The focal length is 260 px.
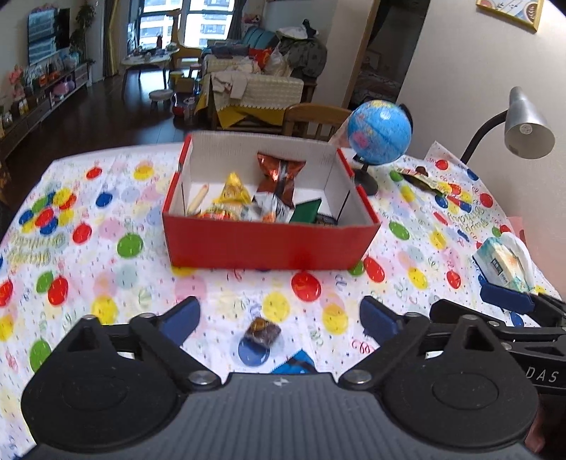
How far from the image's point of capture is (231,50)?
2298 mm

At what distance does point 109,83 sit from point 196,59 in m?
1.535

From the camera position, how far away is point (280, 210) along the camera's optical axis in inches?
16.86

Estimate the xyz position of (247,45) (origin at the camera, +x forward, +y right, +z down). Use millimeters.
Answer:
(2366, -357, -2099)

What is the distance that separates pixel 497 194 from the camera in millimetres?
692

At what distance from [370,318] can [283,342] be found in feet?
0.735

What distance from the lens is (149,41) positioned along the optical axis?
3280mm

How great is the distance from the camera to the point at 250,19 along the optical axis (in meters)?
3.388

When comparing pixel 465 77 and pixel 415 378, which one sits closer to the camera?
pixel 415 378

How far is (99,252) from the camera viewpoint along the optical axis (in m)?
0.347

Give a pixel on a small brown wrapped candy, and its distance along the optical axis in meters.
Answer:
(263, 331), 0.298 meters

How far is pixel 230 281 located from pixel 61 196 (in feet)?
1.361

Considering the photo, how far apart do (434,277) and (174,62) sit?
4.535 meters

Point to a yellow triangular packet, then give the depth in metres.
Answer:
(234,191), 0.454 metres

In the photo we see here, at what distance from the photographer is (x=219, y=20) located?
3.433 m

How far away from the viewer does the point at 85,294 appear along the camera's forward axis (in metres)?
0.295

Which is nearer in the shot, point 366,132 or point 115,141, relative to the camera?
point 366,132

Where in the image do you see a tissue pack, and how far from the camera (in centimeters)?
(502,262), 41.5 centimeters

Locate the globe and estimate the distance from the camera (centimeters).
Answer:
(379, 133), 45.8 centimeters

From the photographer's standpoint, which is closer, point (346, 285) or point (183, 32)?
point (346, 285)

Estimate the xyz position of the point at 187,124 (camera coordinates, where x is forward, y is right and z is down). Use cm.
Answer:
(225.0, -87.6, -105.6)

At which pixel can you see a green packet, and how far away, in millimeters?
(306, 211), 460 millimeters

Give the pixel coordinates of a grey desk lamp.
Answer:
(527, 127)
